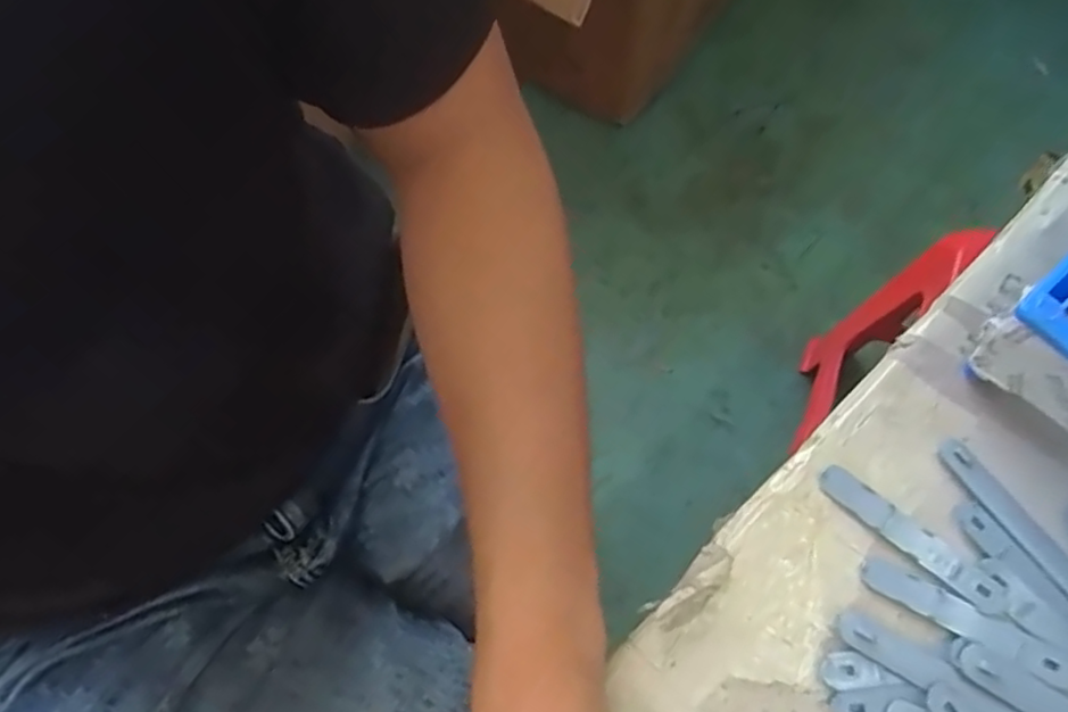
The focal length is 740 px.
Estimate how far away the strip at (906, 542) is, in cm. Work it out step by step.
Edges: (822, 473), (1006, 610)
Physical span ≈ 10.5 cm
Apparent span = √((1006 - 822)² + (610 - 473)²) = 229 px
Distance = focal length × physical span / apparent span = 740 × 10.5 / 229 = 33.9 cm
